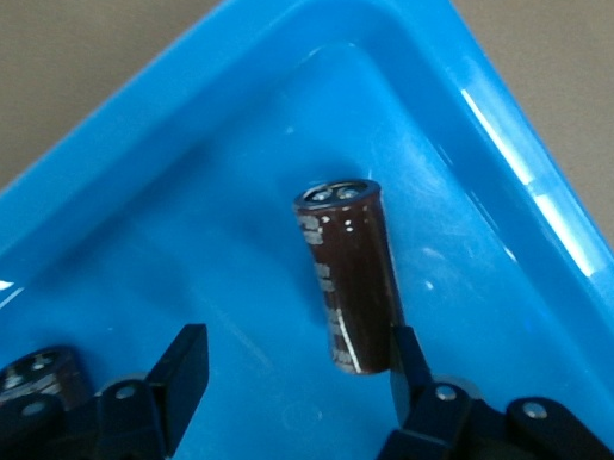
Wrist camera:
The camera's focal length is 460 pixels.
the electrolytic capacitor at pixel (349, 272) L/R = Right.
